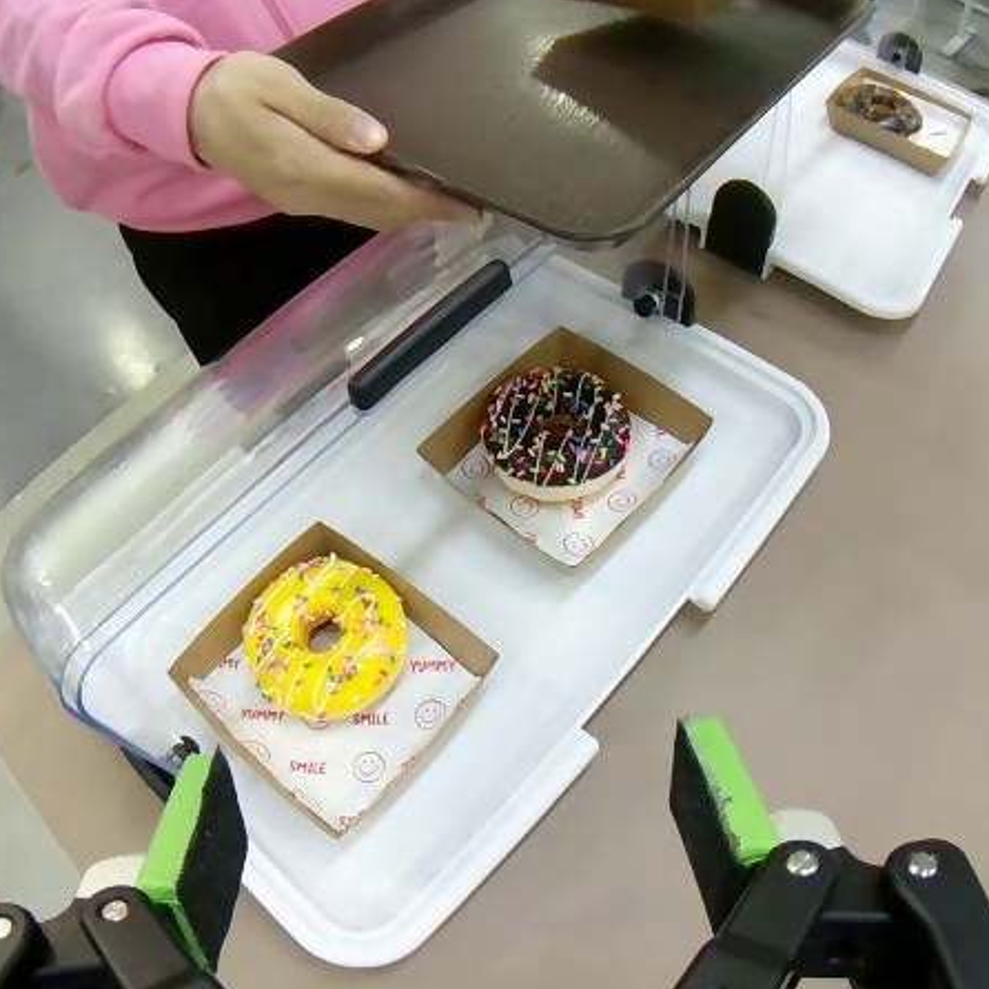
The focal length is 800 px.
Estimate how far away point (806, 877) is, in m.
0.086
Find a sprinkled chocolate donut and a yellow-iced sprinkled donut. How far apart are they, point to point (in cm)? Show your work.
Sprinkled chocolate donut: pixel (557, 424), depth ≈ 48.6 cm
Yellow-iced sprinkled donut: pixel (335, 684), depth ≈ 42.2 cm
Offset in the image plane ≈ 19.4 cm
Depth offset = 48.6 - 42.2 = 6.4 cm
Straight-line distance = √(offset in the image plane² + depth offset²) = √(19.4² + 6.4²) = 20.4 cm
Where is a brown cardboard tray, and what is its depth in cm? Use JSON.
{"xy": [222, 635], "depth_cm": 45.3}
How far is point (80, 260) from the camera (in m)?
2.173
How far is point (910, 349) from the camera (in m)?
0.539
